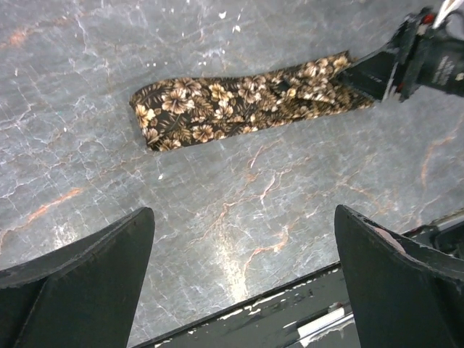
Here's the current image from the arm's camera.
(1) How close are the fingertips to the fabric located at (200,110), distance-wise?
Solution: 22 centimeters
